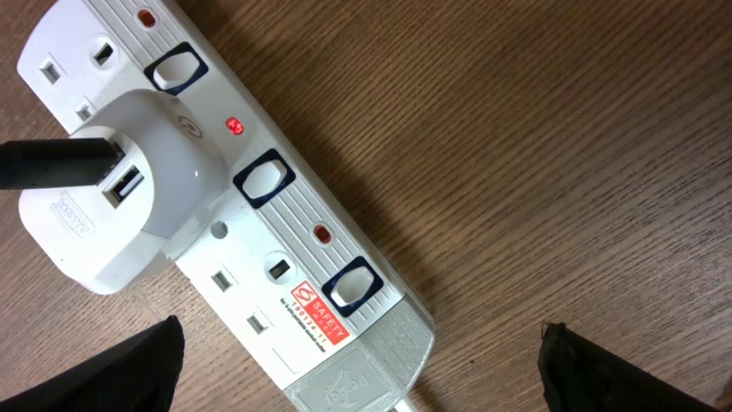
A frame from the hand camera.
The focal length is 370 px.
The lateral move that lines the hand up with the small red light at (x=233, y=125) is 2.0 in to the left.
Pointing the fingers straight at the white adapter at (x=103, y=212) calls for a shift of 3.2 in to the left and 0.9 in up.
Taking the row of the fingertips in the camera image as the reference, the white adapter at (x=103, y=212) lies above it.
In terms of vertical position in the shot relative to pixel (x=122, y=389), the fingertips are further up.
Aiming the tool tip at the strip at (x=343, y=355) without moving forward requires 0.3 in to the left and 1.7 in down.
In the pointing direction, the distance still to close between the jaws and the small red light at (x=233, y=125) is 2.8 in.
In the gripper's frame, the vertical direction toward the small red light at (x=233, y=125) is up.
